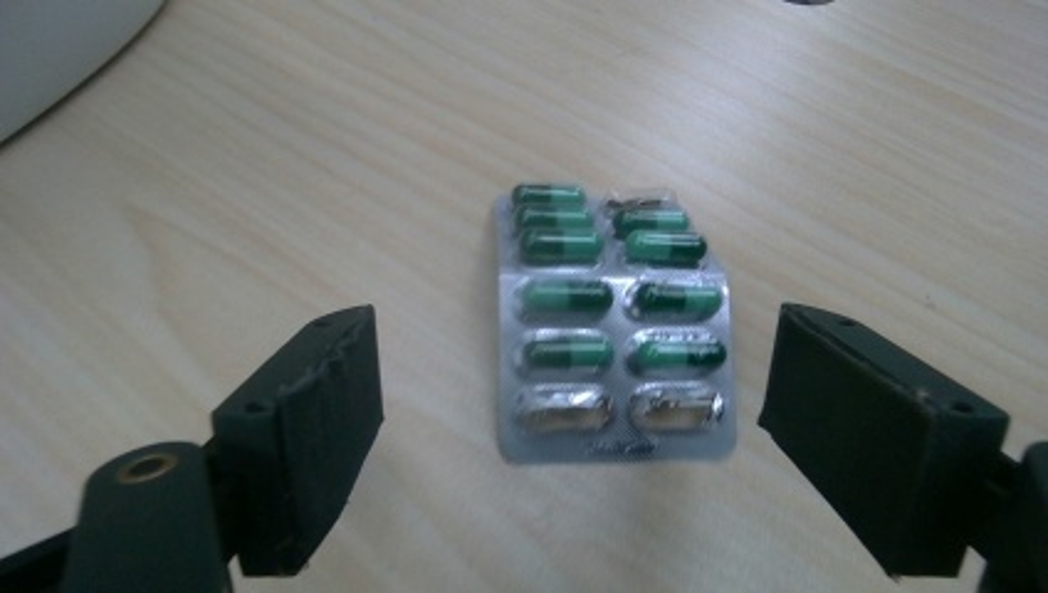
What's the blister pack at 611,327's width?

0.058 m, roughly.

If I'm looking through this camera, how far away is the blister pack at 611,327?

The blister pack at 611,327 sits about 0.130 m away.

